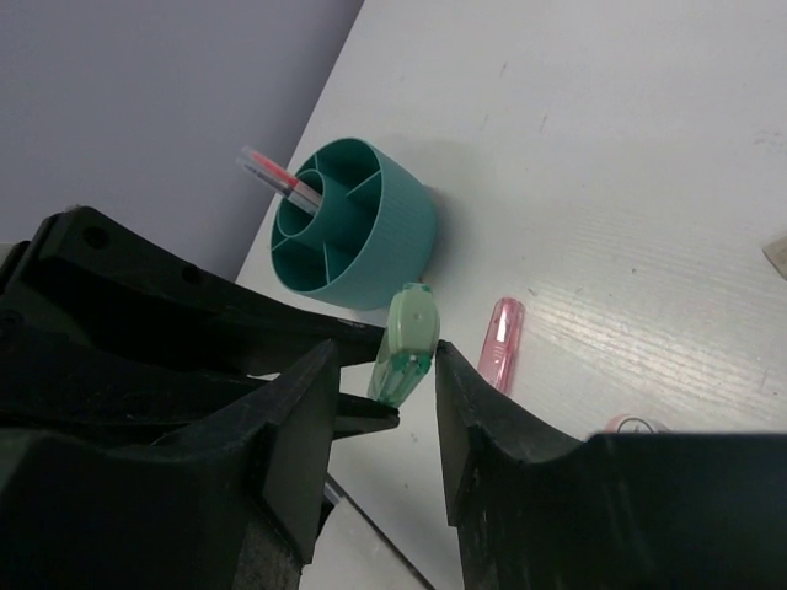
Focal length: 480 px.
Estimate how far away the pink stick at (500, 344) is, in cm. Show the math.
Real size ~ 2.7 cm
Edges: (484, 341), (518, 348)
Size in pixels = sqrt((518 - 484)**2 + (348 - 341)**2) = 35 px
Distance from the camera = focal length * real size / size in pixels = 480 * 2.7 / 35 = 37.0 cm
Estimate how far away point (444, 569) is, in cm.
36.8
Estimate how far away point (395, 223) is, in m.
0.394
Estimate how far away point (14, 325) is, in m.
0.133
